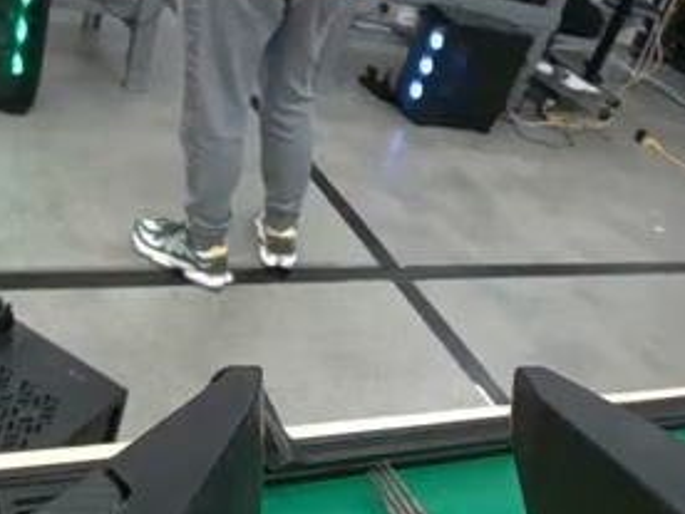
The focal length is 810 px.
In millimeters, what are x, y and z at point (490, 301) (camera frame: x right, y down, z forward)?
(441, 135, 2439)

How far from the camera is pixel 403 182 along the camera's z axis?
297.2 centimetres

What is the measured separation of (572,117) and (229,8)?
2.918 m

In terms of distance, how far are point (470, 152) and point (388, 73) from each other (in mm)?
571

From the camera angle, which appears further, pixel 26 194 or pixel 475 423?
pixel 26 194

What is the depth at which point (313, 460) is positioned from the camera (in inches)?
18.62

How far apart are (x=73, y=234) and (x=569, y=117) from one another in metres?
2.907

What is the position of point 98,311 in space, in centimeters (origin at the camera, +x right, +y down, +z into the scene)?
(-57.0, 12.7, 185.1)

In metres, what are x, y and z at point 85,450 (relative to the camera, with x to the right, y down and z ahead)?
(-0.137, 0.103, 0.423)

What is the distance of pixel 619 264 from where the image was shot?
2.933m

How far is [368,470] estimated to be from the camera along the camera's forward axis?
1.617ft

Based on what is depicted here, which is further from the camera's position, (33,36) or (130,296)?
(33,36)

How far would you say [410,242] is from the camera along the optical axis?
102.06 inches

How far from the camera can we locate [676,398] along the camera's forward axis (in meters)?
0.669

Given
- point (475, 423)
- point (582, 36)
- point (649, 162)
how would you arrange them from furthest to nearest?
1. point (582, 36)
2. point (649, 162)
3. point (475, 423)

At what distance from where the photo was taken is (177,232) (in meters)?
2.155

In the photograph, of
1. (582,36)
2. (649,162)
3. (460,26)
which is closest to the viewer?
(460,26)

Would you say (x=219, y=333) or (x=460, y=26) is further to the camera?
(x=460, y=26)

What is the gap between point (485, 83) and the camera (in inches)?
137.06

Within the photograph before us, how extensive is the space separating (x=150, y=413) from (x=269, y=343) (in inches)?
15.40

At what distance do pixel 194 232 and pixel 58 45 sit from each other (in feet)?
4.871

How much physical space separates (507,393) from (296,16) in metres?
1.065

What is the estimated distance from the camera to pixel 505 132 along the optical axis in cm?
377.4
